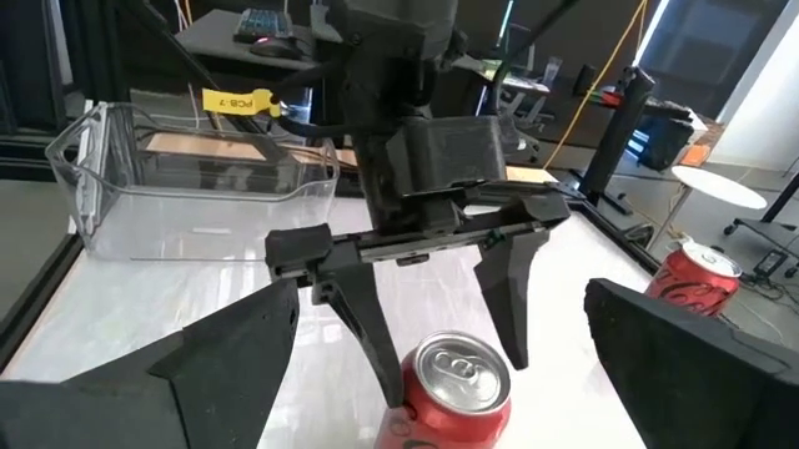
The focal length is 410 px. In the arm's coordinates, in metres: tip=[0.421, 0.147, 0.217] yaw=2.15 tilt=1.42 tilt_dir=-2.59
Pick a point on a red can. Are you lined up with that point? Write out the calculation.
Red can: at (694, 281)
Spot straight below the gripper: below the image
Gap right in the image ≈ 0.293 m
Gap up in the image ≈ 0.228 m
Image right, in the arm's axes = (cos(yaw), sin(yaw)) = (cos(2.15), sin(2.15)) = (-0.547, 0.837)
Image up, in the arm's axes = (-sin(yaw), cos(yaw)) = (-0.837, -0.547)
Move = gap right × image right + gap up × image up = 0.293 × (-0.547, 0.837) + 0.228 × (-0.837, -0.547) = (-0.351, 0.121) m
New position = tip + move = (0.421, 0.147) + (-0.351, 0.121) = (0.070, 0.268) m
Length of the move = √((-0.351)² + 0.121²) = 0.371 m
Lined up (within 0.02 m)? 0.371 ≥ 0.02, so no
